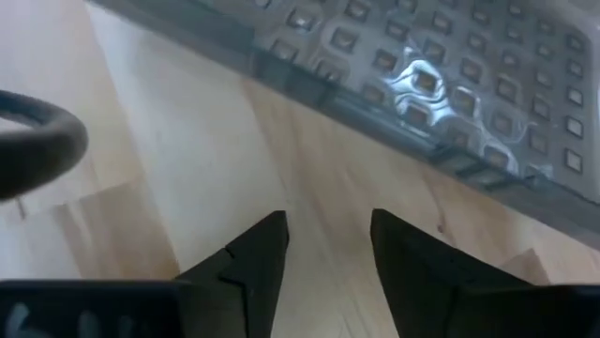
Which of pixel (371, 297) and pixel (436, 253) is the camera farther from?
Pixel (371, 297) is farther.
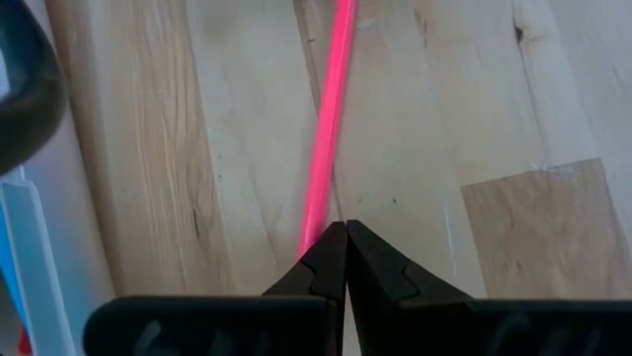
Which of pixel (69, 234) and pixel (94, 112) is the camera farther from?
Pixel (94, 112) is farther.
